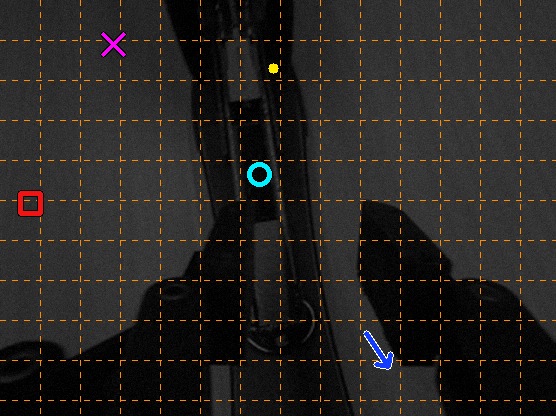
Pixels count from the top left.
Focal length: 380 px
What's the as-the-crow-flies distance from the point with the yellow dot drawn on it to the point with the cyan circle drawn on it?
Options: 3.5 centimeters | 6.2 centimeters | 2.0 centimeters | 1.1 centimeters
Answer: 6.2 centimeters
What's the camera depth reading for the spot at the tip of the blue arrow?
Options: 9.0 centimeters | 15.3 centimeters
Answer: 15.3 centimeters
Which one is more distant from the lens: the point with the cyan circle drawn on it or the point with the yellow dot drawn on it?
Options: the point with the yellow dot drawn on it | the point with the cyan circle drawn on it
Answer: the point with the yellow dot drawn on it
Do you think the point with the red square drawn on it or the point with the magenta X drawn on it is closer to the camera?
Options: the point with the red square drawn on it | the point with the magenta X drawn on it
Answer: the point with the red square drawn on it
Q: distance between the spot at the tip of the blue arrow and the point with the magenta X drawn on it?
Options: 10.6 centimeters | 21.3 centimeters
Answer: 21.3 centimeters
